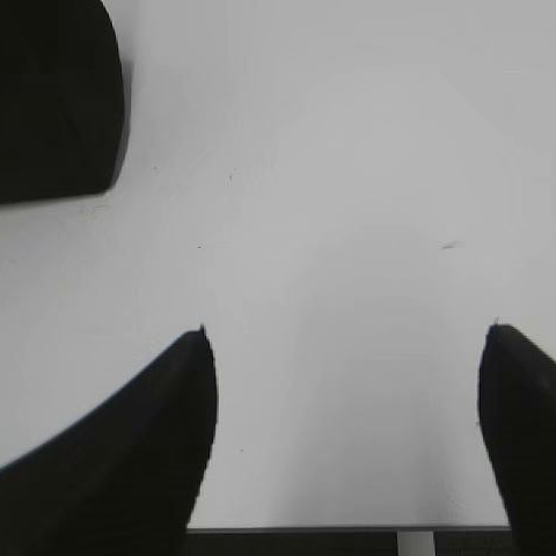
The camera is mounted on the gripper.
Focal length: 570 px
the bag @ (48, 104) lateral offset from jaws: Left 17.8 centimetres.
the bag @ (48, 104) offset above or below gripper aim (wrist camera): Up 1.4 centimetres.
